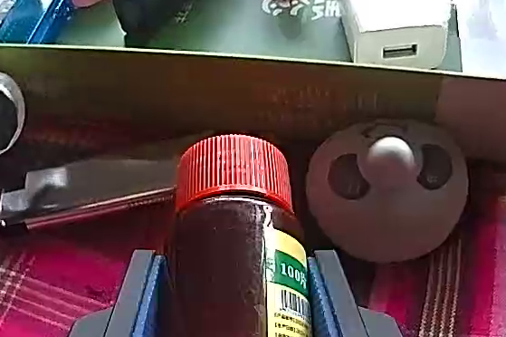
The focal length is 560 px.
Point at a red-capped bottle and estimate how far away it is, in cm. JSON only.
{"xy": [239, 273], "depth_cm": 10.2}
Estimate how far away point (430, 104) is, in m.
0.152
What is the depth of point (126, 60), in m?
0.171
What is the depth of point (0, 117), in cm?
15.8
